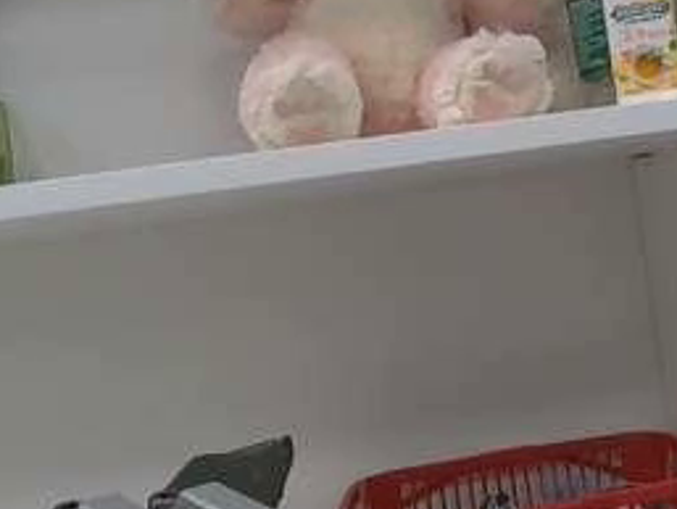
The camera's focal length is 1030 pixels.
farther from lens, pixel [378, 46] or pixel [93, 125]: pixel [93, 125]
depth of pixel [349, 436] (cm): 80.4
pixel [607, 254] camera range (cm): 79.8
pixel [493, 185] distance to camera (cm): 80.0
measured depth of pixel [562, 412] (cm): 80.0
